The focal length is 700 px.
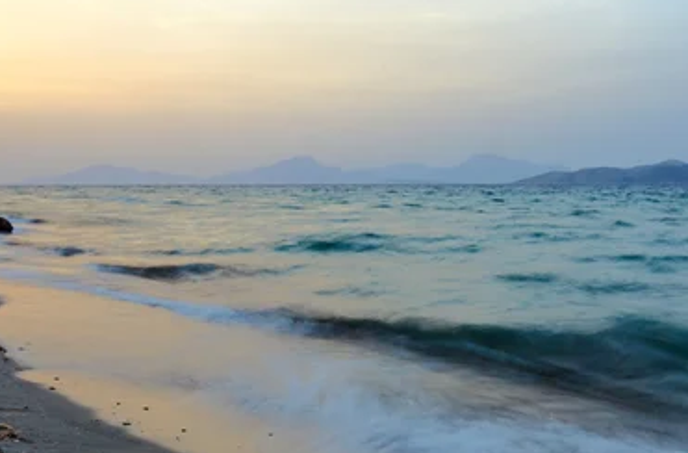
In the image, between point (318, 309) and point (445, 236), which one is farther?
point (445, 236)

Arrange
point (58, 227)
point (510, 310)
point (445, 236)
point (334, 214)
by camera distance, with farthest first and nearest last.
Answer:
point (334, 214), point (58, 227), point (445, 236), point (510, 310)

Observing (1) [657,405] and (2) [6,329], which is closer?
(1) [657,405]

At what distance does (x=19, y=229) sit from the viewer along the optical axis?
105ft

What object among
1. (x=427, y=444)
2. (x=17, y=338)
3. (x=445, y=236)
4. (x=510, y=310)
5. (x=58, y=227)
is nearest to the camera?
(x=427, y=444)

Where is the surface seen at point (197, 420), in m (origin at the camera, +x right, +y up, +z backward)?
(-1.24, -1.65, -6.00)

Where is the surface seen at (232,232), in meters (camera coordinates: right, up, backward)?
(-4.52, -0.31, -29.46)

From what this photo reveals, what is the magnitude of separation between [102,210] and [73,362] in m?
45.0

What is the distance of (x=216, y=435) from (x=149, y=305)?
7132mm

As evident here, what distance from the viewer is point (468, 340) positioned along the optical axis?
9766 mm

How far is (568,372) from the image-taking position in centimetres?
825

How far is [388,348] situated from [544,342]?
2180 millimetres

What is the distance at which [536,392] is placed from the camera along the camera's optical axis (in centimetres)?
733

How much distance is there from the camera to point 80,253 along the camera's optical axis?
21706 mm

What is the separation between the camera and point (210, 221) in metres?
36.8

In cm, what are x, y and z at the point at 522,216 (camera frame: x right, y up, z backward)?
(1009, 58, -3899)

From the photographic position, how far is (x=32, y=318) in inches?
411

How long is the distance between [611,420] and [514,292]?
723 centimetres

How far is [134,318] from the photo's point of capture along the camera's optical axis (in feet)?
35.8

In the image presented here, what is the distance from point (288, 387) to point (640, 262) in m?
13.0

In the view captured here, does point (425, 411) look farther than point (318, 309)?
No

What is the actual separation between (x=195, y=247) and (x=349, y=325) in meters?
13.2

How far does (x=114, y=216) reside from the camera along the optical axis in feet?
142
